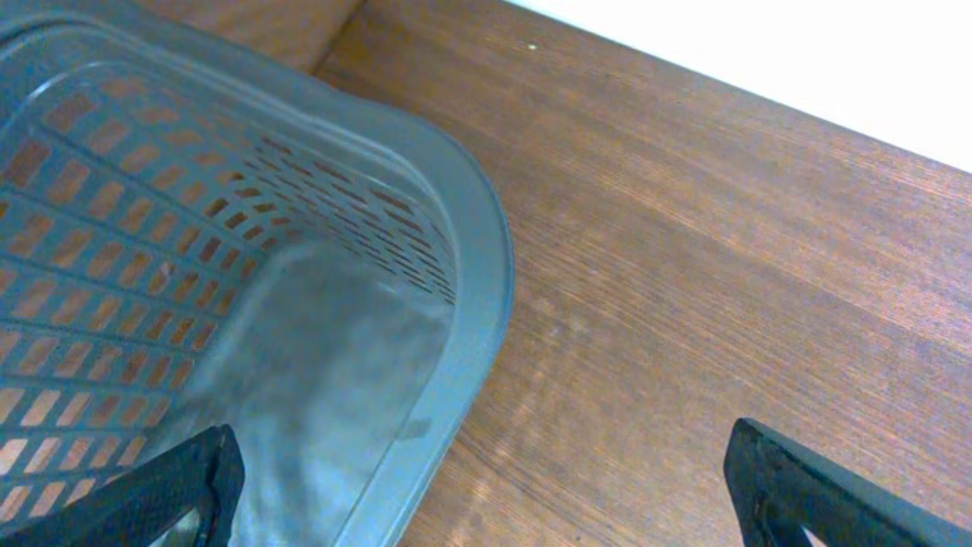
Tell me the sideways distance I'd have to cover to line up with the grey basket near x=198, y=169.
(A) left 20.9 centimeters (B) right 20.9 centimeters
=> (A) left 20.9 centimeters
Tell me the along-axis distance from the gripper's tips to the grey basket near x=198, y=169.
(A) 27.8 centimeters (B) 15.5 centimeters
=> (A) 27.8 centimeters
